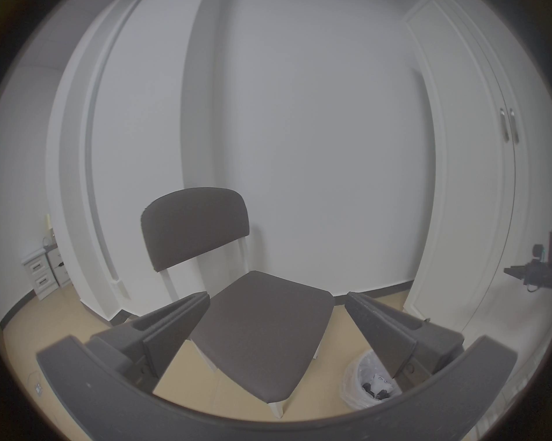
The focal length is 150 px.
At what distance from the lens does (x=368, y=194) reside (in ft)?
2.32

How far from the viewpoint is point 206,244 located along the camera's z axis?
0.45 metres

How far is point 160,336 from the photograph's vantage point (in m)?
0.04

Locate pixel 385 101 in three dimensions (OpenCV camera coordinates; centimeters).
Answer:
(59.1, -64.4, 55.9)

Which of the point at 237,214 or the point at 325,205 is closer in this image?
the point at 237,214

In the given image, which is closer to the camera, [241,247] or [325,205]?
[241,247]

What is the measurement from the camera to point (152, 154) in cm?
40.4

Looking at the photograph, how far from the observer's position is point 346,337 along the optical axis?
0.66 metres

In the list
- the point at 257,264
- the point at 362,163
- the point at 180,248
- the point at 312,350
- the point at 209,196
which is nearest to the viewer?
the point at 312,350

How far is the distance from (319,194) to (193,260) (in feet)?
2.06

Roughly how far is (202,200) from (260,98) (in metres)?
0.56

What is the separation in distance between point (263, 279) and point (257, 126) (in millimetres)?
684

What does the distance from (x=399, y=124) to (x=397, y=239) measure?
2.228 feet

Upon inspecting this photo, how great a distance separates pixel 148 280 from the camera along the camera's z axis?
0.55 metres

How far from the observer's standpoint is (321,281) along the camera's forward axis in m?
0.85

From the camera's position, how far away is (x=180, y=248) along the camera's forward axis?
1.218 feet

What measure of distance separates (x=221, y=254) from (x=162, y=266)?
41.1cm

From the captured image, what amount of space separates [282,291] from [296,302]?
71mm

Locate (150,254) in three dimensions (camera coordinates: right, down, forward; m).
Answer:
(-0.324, 0.087, 0.312)

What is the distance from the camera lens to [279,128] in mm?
636

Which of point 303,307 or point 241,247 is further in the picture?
point 241,247

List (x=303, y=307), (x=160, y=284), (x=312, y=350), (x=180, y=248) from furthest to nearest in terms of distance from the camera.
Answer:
(x=160, y=284), (x=303, y=307), (x=180, y=248), (x=312, y=350)

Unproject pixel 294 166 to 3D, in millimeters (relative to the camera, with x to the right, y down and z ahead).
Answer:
(88, -255, 683)
